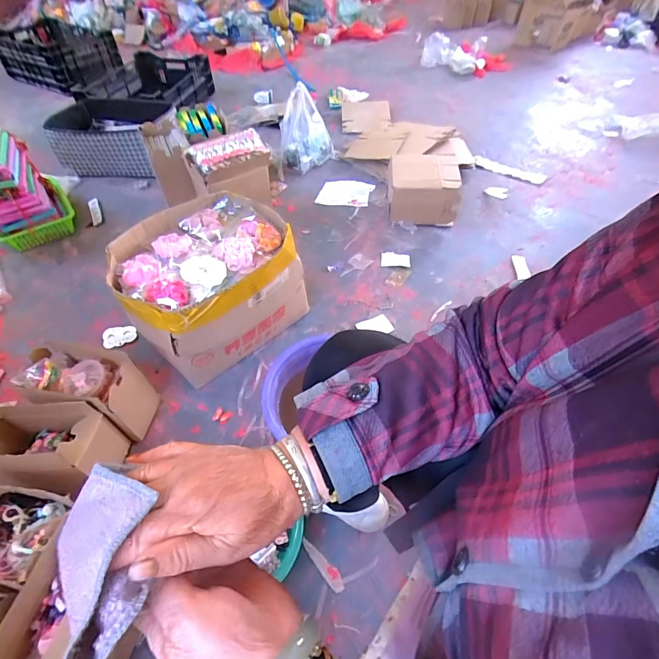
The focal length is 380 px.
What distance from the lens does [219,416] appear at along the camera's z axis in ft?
2.85

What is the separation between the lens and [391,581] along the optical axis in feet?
2.11

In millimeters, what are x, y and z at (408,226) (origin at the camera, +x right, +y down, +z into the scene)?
(275, -360, 1330)

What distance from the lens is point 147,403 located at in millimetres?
834

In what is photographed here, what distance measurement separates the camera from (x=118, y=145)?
1.57 meters

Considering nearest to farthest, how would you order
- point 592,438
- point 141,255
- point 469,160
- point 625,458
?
point 625,458
point 592,438
point 141,255
point 469,160

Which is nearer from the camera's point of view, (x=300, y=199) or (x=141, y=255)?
(x=141, y=255)

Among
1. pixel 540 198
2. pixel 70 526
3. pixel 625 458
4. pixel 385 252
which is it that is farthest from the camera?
pixel 540 198

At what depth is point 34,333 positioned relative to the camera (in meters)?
1.06

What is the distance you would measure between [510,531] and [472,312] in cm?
17.7

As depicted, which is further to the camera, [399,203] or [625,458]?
[399,203]

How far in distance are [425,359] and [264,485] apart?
0.527 ft

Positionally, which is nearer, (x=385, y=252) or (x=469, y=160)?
(x=385, y=252)

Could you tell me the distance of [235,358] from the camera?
0.96 meters

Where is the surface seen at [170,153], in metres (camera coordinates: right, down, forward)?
(-0.562, -0.620, 1.343)

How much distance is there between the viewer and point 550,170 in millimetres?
1596

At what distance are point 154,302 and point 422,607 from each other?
2.185 feet

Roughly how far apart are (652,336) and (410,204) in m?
1.18

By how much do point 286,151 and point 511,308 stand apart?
1.55 metres

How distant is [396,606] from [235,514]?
0.30m

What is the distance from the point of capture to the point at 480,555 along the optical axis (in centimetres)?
22.0

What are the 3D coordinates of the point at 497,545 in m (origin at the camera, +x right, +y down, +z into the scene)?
(0.094, 0.121, 0.213)

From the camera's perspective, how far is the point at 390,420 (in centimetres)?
29.9
